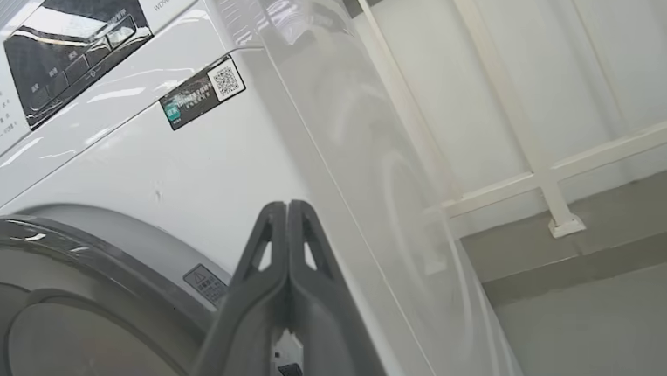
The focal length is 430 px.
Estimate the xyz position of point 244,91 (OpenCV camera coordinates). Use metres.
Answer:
(-0.053, -0.057, 0.245)

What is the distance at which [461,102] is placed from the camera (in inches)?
39.85

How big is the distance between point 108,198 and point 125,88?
3.50 inches

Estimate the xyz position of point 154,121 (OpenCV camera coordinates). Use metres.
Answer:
(-0.119, -0.043, 0.270)

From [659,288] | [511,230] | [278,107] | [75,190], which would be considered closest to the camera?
[278,107]

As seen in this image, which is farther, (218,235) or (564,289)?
(564,289)

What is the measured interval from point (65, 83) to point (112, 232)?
0.373 ft

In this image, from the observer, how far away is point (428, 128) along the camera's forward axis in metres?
1.04

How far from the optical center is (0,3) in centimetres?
119.4

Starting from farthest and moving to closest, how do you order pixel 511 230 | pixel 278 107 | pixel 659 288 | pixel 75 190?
pixel 511 230, pixel 659 288, pixel 75 190, pixel 278 107

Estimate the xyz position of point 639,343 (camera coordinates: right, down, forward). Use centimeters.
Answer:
(50.2, 25.4, 79.6)

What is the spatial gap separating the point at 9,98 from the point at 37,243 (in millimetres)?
123

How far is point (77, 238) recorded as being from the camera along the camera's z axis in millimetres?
287

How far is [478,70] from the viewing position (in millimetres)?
980

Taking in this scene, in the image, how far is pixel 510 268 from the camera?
101.0 centimetres

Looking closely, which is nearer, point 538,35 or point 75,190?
point 75,190

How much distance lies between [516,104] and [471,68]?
121mm

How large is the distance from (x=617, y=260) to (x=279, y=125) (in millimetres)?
896

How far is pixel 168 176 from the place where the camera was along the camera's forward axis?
0.28 meters

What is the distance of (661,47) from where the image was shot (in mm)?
906

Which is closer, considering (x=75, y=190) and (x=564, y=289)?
(x=75, y=190)

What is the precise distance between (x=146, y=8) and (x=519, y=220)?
1.06 metres

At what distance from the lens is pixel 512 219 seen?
112.5 centimetres
